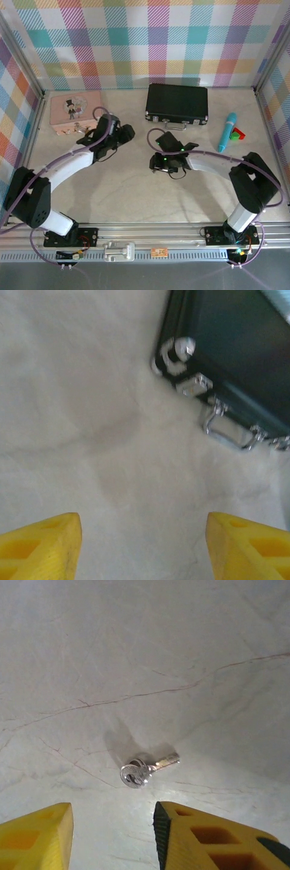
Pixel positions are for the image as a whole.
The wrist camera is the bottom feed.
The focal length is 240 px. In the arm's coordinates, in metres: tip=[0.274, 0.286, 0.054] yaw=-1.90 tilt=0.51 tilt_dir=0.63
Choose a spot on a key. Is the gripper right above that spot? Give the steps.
Key: pixel (147, 770)
Spot straight below the gripper: (146, 777)
Gap right in the image ≈ 0.001 m
Gap up in the image ≈ 0.003 m
Image right, in the arm's axes = (cos(yaw), sin(yaw)) = (cos(-1.90), sin(-1.90)) = (-0.323, -0.946)
Image up, in the arm's axes = (-sin(yaw), cos(yaw)) = (0.946, -0.323)
Move = gap right * image right + gap up * image up = 0.001 * (-0.323, -0.946) + 0.003 * (0.946, -0.323) = (0.003, -0.002) m
Goal = tip + move = (0.274, 0.286) + (0.003, -0.002) = (0.277, 0.284) m
Distance to move = sqrt(0.003^2 + (-0.002)^2) = 0.004 m
Lined up (within 0.02 m)? 0.004 < 0.02, so yes
